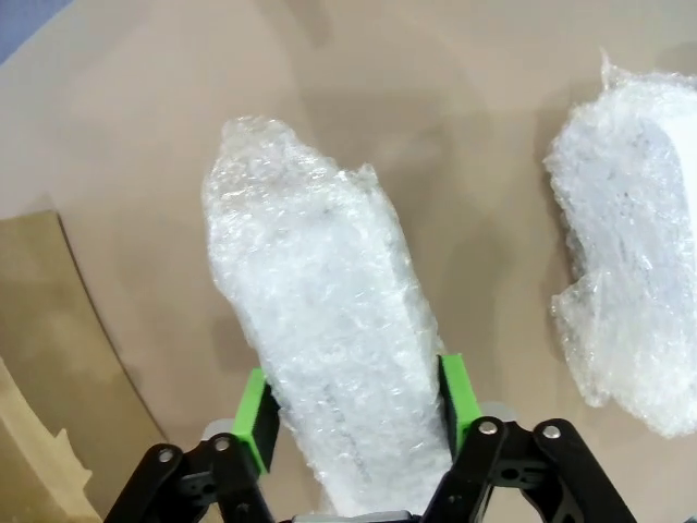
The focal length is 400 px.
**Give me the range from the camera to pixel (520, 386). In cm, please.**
Roughly 20.4 cm from the viewpoint.

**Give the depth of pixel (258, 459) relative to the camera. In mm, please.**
Pixel (258, 459) sits about 108 mm away.

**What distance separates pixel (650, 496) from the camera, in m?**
I'd estimate 0.228 m.

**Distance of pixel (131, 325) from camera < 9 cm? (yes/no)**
No

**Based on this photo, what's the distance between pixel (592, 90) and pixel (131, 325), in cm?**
I get 28.8 cm.

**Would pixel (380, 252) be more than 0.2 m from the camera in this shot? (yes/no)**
No

